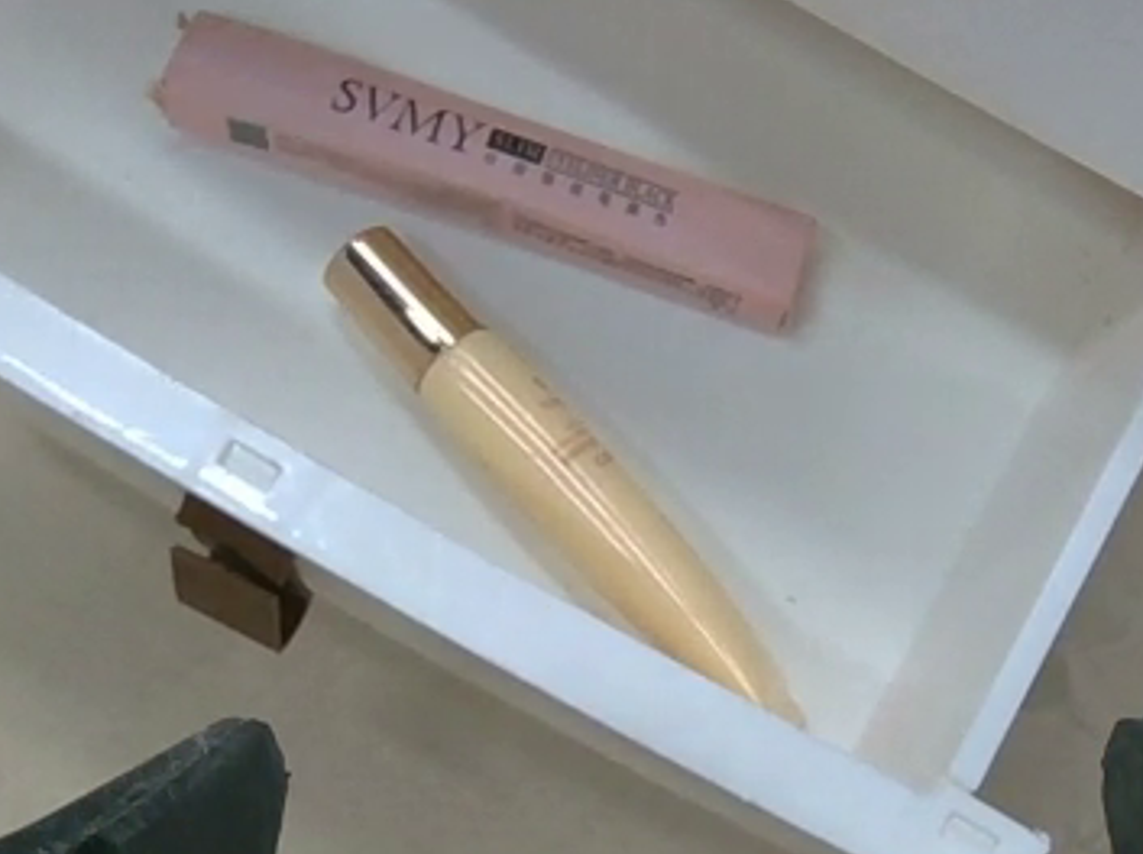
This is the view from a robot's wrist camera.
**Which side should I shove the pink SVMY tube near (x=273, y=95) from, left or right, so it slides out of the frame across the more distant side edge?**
left

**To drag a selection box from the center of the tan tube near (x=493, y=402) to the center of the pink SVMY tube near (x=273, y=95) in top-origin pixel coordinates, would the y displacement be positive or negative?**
negative

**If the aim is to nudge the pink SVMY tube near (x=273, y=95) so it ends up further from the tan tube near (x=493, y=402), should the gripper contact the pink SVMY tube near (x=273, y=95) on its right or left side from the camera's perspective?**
right

